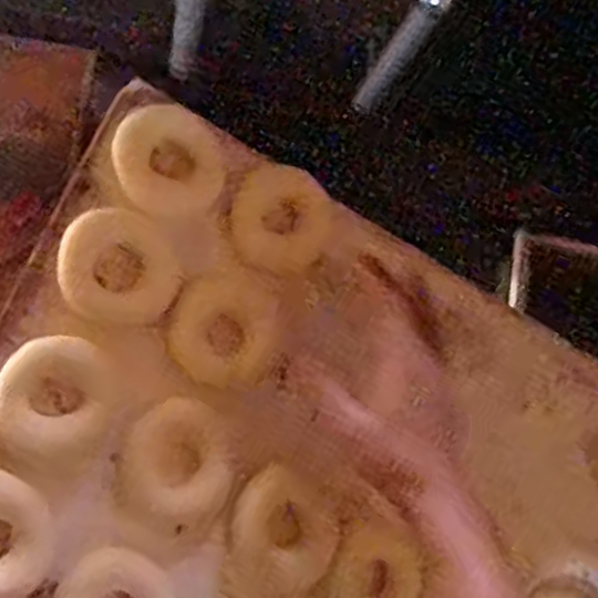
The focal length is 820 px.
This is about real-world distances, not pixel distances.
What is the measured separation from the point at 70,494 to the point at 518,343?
411 millimetres

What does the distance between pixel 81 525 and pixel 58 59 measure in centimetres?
58.6

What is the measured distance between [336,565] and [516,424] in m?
0.225

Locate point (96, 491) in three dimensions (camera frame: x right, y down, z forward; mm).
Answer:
(-142, 135, 568)

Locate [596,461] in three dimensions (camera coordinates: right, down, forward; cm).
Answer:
(26.4, 14.5, 78.0)

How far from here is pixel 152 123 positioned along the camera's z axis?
60.0 cm

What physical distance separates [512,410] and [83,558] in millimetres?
396

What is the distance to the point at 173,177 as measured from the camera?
60.9 cm

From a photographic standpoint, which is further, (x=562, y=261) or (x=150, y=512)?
(x=562, y=261)

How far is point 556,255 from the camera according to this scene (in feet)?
2.624

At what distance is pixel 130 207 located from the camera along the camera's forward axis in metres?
0.594

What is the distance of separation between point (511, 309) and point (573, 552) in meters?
0.217

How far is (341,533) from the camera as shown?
2.061ft

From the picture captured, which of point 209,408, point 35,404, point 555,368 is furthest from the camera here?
point 555,368

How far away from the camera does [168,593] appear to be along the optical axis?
0.579 metres

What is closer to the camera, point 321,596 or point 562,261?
point 321,596

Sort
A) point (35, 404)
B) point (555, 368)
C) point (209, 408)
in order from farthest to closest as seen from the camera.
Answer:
point (555, 368) → point (209, 408) → point (35, 404)

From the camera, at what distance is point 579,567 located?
755 mm

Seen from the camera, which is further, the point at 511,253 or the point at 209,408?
the point at 511,253

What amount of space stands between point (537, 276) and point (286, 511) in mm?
350

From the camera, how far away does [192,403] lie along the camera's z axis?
1.960 ft

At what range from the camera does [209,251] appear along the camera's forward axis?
2.026 feet

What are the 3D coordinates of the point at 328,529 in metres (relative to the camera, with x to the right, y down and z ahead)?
(0.020, 0.171, 0.624)
